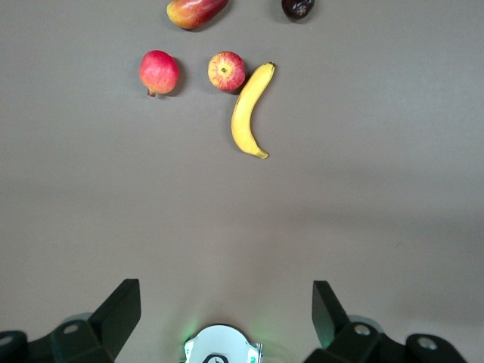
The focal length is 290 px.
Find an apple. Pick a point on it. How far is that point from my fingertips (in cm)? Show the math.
Where the fingertips would meet: at (226, 295), depth ≈ 16.4 cm
Apple: at (225, 64), depth ≈ 54.4 cm
Ahead = object depth - fingertip depth = 54.4 - 16.4 = 38.0 cm
Right of the fingertips ≈ -2.5 cm
Down from the fingertips ≈ -28.6 cm
Distance = √(ahead² + right² + down²) = √(38.0² + (-2.5)² + (-28.6)²) = 47.6 cm
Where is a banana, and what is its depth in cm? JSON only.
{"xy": [261, 77], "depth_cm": 57.1}
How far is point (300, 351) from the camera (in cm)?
74.2
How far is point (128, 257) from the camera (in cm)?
71.6
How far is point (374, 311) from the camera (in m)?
0.703
